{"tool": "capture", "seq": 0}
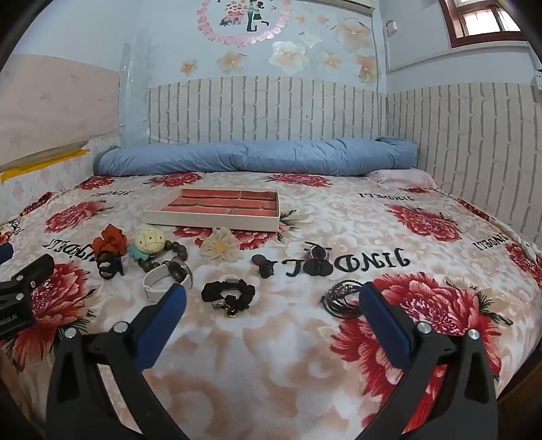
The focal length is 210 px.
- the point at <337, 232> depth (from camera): 451 millimetres
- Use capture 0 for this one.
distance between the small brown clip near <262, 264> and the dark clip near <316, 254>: 98 millimetres
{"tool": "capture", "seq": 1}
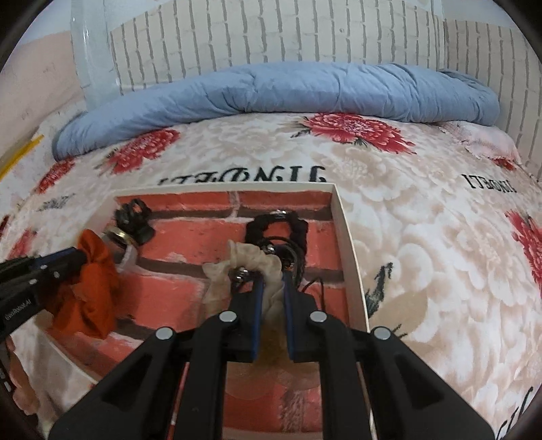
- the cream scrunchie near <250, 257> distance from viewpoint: 116 millimetres
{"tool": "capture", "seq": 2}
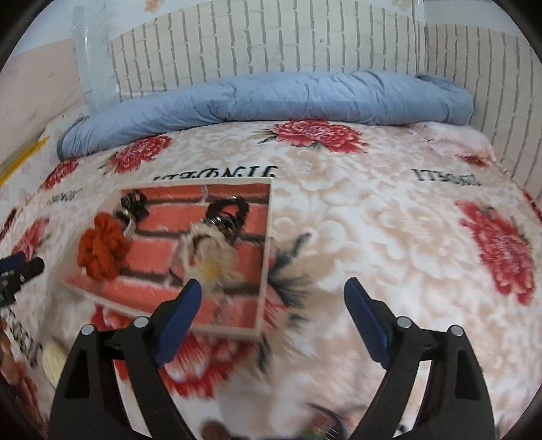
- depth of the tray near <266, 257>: 215 millimetres
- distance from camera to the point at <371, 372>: 143 millimetres
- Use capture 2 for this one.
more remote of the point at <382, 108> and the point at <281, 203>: the point at <382, 108>
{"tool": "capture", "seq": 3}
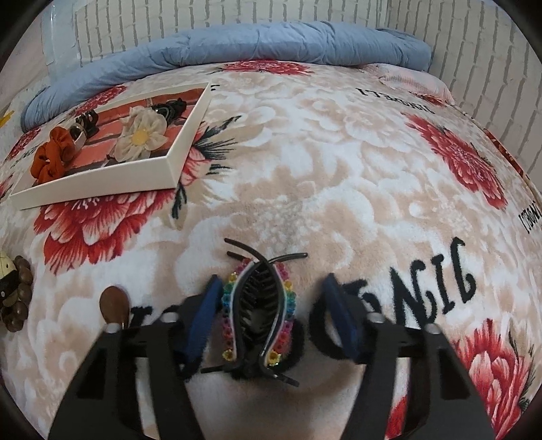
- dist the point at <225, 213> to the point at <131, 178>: 95 millimetres
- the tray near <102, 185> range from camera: 149 millimetres
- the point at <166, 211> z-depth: 160 millimetres
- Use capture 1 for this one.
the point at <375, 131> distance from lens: 434 millimetres
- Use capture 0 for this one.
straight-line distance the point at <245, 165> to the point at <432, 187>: 1042 millimetres
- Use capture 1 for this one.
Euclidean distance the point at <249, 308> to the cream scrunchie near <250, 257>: 38 millimetres
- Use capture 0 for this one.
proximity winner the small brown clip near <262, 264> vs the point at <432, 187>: the small brown clip near <262, 264>
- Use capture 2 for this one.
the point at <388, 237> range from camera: 259 millimetres
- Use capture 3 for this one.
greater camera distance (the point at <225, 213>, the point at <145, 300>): the point at <225, 213>
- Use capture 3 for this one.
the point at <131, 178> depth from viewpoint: 153 millimetres
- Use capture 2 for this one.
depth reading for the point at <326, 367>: 157 millimetres
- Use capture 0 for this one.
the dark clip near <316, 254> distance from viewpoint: 345 millimetres
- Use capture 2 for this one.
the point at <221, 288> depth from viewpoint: 223 millimetres
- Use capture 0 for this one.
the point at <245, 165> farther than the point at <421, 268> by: 717 millimetres
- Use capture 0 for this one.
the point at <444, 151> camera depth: 803 millimetres
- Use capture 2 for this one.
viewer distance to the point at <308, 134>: 540 millimetres
